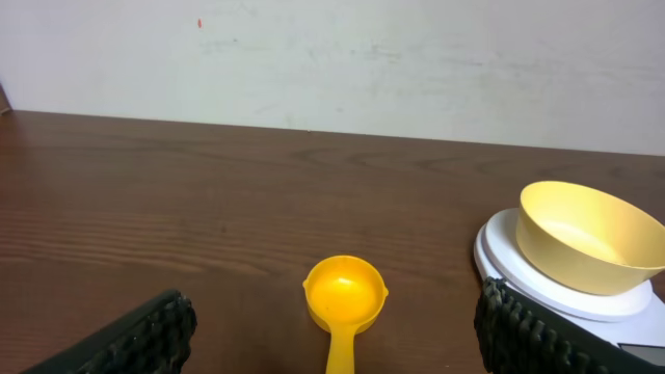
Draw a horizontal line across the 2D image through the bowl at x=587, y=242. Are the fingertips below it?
Yes.

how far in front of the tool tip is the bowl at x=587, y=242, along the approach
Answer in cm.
About 19.8 cm.

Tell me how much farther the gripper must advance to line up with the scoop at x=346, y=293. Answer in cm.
14.9 cm along the approach axis.

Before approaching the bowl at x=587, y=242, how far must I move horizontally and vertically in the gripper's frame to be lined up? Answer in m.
The alignment correction needed for the bowl at x=587, y=242 in the gripper's own frame is 0.245 m to the right and 0.118 m down.

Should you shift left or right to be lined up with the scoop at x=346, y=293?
For the scoop at x=346, y=293, it's right.

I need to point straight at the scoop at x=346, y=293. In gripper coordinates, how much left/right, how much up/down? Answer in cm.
The gripper should go 1.0 cm to the right and 13.6 cm down.

